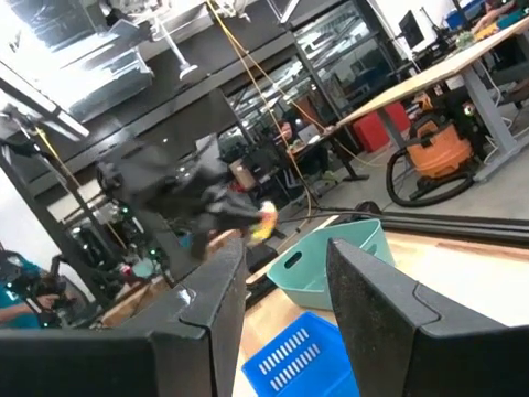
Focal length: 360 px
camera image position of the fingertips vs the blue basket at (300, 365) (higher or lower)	higher
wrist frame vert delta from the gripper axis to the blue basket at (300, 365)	306 mm down
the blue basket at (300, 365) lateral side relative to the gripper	right
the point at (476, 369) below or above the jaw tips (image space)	below
